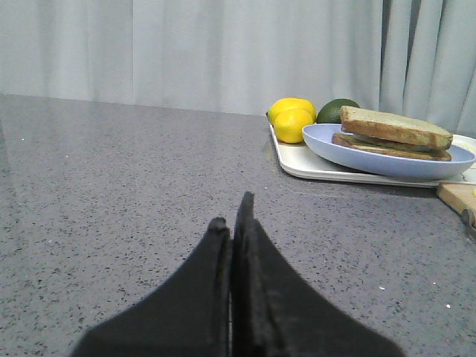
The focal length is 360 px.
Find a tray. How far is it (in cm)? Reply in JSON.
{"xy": [296, 158], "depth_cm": 52.5}
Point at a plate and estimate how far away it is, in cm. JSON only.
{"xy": [351, 160], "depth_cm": 43.7}
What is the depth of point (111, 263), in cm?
26.7
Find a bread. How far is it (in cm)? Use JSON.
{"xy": [397, 128], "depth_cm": 46.7}
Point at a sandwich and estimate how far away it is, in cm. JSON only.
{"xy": [382, 133], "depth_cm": 47.1}
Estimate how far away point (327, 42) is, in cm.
73.4
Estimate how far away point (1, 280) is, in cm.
24.0
